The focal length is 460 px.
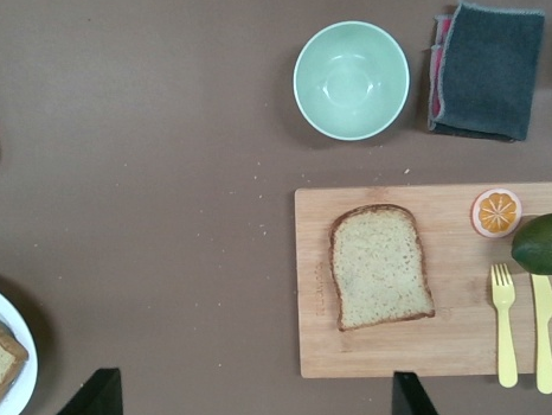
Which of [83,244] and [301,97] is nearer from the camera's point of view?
[301,97]

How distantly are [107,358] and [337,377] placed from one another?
0.986ft

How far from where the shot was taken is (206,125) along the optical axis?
546 mm

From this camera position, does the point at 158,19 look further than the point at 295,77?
Yes

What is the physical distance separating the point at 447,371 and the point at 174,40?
0.515m

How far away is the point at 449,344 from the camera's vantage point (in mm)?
551

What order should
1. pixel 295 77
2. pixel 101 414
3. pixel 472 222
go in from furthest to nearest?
1. pixel 472 222
2. pixel 295 77
3. pixel 101 414

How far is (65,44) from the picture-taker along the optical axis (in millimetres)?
544

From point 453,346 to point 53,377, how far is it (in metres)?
0.520

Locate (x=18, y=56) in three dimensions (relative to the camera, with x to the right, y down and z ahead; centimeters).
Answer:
(-30.4, -17.8, 55.0)

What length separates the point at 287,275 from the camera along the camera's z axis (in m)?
0.566

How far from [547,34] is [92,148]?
1.780 feet

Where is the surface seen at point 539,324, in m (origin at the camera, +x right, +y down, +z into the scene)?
(0.318, 0.141, 0.535)

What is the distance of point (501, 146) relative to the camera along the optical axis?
52.3 cm

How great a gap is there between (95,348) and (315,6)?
0.503 metres

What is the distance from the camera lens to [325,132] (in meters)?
0.493

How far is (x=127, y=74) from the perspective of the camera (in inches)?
21.39

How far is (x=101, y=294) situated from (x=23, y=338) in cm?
10.5

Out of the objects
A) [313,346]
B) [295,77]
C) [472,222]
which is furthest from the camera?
[313,346]

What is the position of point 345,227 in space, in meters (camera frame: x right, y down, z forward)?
(0.081, 0.023, 0.535)

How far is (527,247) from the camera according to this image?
481mm

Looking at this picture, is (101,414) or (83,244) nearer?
(101,414)

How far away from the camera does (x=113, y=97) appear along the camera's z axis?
1.801 feet
